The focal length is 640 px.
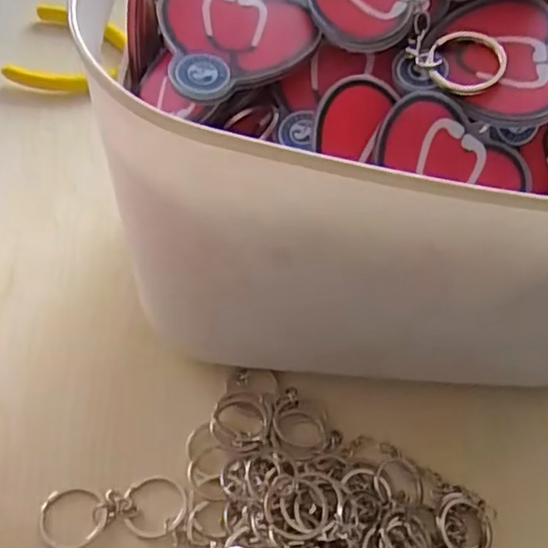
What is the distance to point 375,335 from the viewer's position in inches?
9.40

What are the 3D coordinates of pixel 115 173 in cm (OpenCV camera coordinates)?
(-4.7, -3.0, 20.0)

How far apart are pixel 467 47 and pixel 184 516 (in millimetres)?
200

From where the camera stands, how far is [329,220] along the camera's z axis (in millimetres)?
179

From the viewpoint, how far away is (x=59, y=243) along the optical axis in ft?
1.080

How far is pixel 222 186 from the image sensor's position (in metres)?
0.176

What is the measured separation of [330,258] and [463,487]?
0.138 meters

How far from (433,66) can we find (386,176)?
2.39 inches

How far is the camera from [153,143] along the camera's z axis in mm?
172

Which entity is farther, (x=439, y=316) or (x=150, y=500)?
(x=150, y=500)

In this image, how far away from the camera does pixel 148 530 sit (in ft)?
0.820

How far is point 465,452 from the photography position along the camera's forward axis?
27.5 centimetres

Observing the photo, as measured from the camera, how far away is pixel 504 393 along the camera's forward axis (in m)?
0.288

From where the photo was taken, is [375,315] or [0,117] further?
[0,117]

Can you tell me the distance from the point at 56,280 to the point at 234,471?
0.423 ft

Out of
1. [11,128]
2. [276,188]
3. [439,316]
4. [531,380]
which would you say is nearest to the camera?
[276,188]

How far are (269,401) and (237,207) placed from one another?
0.126 m

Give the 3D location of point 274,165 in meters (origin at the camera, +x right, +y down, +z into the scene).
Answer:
(0.001, -0.027, 0.165)

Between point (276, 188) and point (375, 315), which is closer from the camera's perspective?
point (276, 188)

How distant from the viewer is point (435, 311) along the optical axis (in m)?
0.221

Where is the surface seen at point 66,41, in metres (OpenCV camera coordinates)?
(-0.126, -0.142, 0.413)

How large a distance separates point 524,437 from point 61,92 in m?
0.313

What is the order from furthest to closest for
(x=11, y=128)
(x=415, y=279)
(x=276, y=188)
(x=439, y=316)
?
(x=11, y=128) → (x=439, y=316) → (x=415, y=279) → (x=276, y=188)
